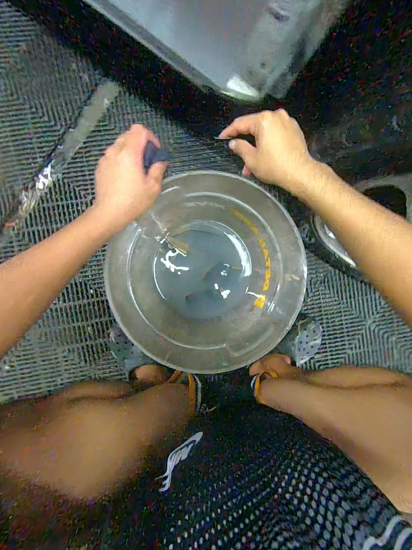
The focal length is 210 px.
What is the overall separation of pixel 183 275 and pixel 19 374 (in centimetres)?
53.0

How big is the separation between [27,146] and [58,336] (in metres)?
0.519

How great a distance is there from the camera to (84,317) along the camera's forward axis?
0.611 meters

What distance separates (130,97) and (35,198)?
37.7 centimetres

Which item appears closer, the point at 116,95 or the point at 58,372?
the point at 116,95

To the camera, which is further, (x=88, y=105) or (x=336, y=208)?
(x=88, y=105)

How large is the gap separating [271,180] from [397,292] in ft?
0.622

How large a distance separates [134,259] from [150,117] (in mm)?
434

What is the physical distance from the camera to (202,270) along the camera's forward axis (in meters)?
0.578

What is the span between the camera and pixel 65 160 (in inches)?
22.83

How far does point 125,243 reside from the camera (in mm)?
357

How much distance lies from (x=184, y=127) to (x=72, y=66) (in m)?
0.304

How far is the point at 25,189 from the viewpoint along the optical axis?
57.0 cm

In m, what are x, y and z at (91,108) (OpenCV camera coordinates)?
(-0.311, -0.450, 0.563)

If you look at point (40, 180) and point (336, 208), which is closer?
point (336, 208)

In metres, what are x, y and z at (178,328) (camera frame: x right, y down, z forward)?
(-0.071, 0.137, 0.536)

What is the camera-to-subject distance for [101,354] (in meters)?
0.619

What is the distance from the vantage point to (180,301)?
55.8cm

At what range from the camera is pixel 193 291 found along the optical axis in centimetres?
57.0

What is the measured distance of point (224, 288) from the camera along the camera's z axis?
568mm

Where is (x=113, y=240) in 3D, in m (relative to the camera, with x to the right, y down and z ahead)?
(-0.137, -0.051, 0.313)
